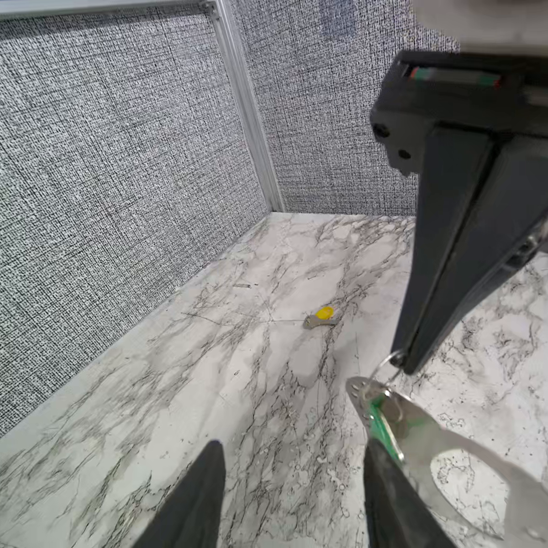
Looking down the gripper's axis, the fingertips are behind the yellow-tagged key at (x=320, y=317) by 333 mm.
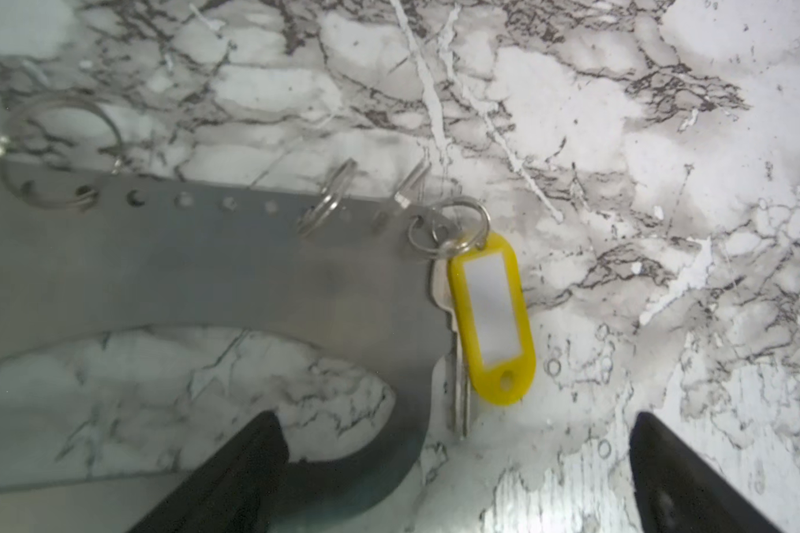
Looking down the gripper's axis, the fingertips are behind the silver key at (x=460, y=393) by 20 mm.
